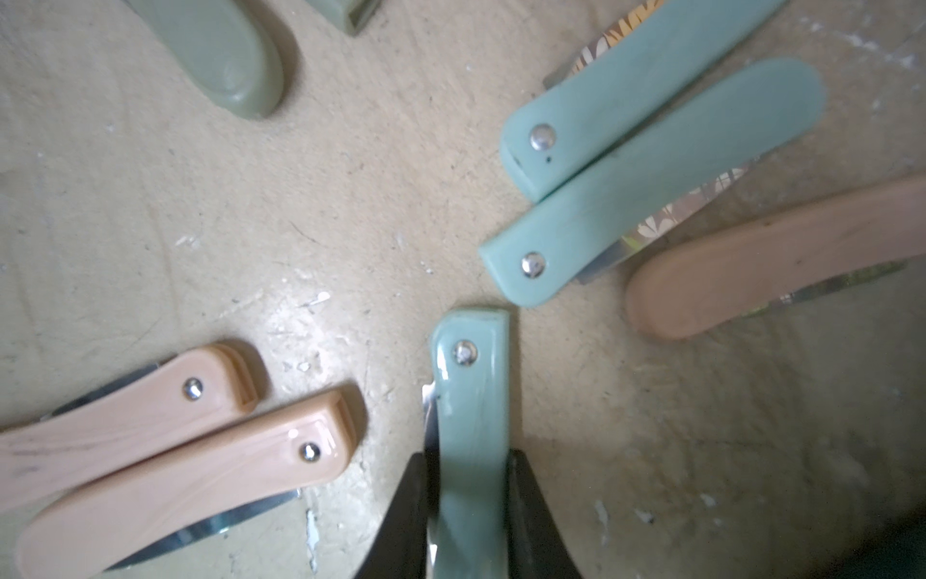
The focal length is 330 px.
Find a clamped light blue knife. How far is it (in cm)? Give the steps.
Pixel: (757, 109)
Edges: (589, 65), (676, 199)
Apparent span = √((676 - 589)² + (199 - 65)²) = 160 px
Real span ≈ 4.1 cm
Depth = focal length × real span / apparent span = 330 × 4.1 / 160 = 8.5 cm
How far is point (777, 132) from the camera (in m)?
0.088
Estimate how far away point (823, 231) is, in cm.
8.9
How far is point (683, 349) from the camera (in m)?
0.097
